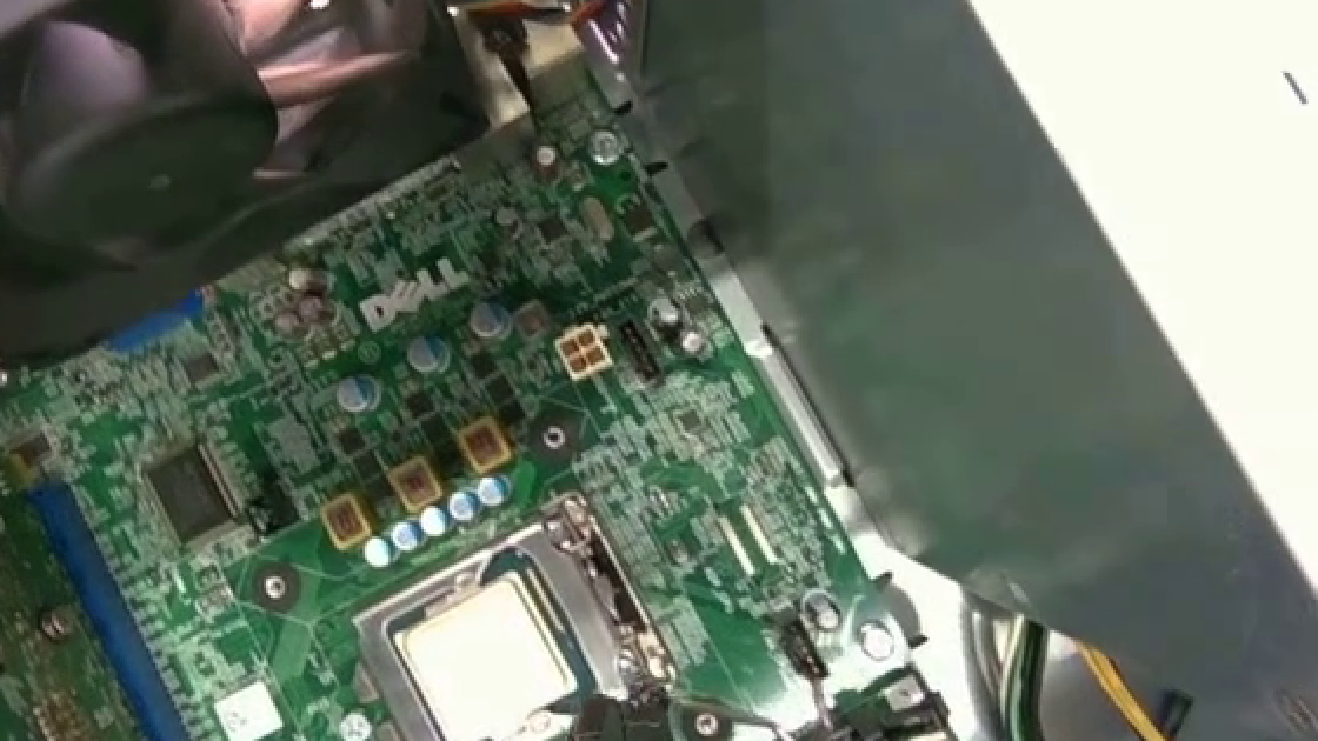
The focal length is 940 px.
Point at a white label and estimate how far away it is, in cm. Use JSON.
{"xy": [436, 283], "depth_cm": 22.5}
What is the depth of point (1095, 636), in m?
0.128
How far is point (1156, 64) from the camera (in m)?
0.081
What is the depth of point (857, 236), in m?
0.138
